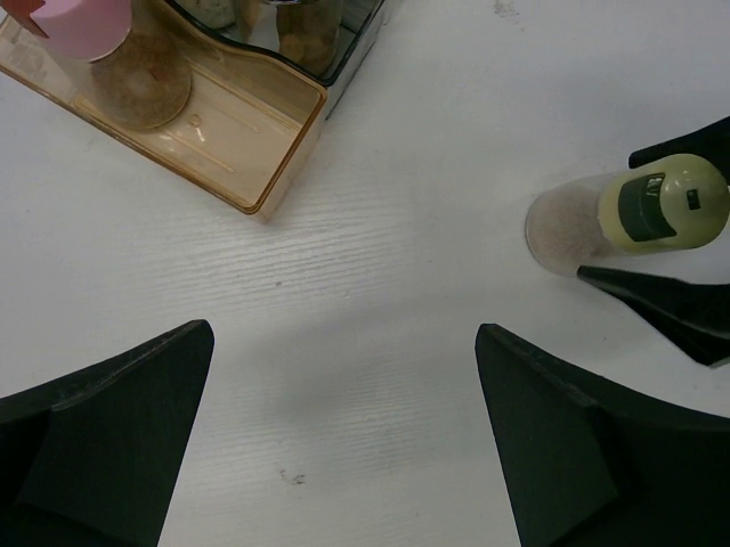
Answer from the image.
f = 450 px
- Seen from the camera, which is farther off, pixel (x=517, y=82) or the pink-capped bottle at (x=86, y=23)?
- Pixel (x=517, y=82)
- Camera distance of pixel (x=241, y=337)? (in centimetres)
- 29.2 cm
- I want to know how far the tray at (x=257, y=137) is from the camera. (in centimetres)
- 29.5 cm
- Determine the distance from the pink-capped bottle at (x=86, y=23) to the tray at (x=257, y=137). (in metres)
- 0.116 m
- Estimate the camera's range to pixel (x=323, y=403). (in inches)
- 11.6 in
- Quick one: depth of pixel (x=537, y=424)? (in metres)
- 0.099 m
